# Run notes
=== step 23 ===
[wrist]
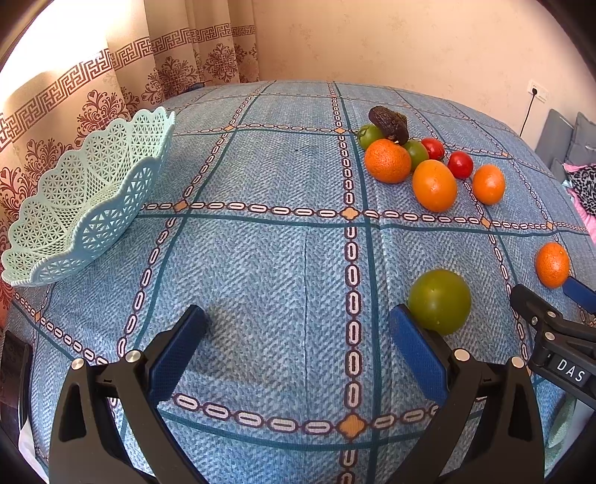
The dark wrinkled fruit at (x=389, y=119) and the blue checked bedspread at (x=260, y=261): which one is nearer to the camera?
the blue checked bedspread

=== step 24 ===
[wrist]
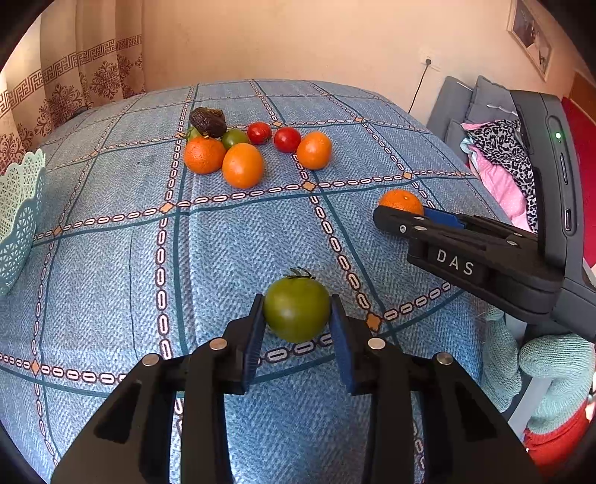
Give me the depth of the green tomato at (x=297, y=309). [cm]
roughly 10.2 centimeters

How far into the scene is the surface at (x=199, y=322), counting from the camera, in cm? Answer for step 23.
roughly 10.1 centimeters

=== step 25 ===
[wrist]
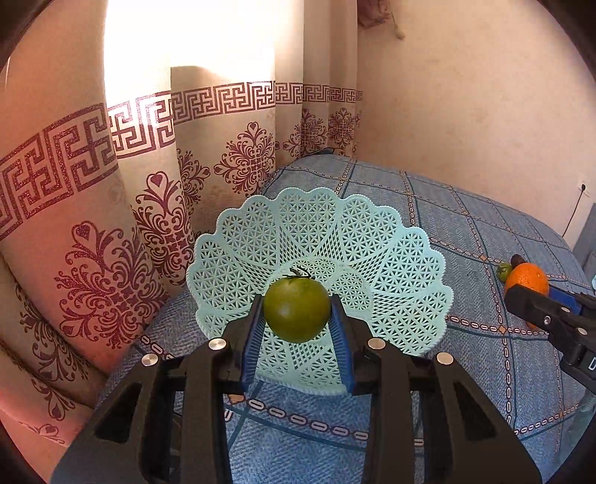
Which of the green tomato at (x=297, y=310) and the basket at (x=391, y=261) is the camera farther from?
the basket

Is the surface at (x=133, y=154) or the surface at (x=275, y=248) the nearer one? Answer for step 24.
the surface at (x=275, y=248)

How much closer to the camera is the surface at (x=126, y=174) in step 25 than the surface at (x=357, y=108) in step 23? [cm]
11.4 centimeters

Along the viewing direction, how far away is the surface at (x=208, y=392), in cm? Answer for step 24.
roughly 5.3 centimeters

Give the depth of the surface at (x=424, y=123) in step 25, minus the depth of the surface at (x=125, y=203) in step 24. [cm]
68.6 centimeters

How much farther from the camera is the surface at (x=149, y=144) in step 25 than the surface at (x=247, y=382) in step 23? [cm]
5.7 centimeters

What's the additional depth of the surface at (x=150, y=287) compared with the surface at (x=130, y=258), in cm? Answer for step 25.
roughly 2.8 centimeters

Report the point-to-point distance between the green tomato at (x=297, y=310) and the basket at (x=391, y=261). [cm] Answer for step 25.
roughly 15.6 centimeters

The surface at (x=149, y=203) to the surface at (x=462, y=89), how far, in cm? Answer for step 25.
roughly 122.4 centimeters

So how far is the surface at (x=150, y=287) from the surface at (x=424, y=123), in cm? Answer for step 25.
roughly 116.9 centimeters

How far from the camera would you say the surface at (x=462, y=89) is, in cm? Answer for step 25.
roughly 65.6 centimeters

